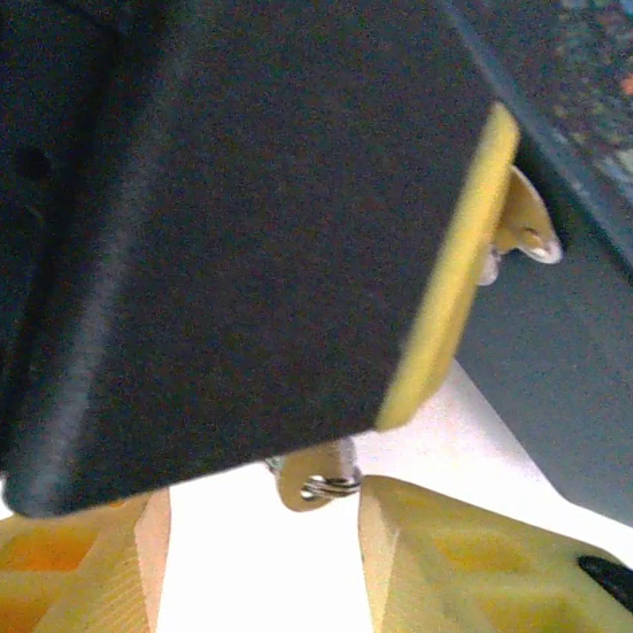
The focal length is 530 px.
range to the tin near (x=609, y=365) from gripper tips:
6.2 cm.
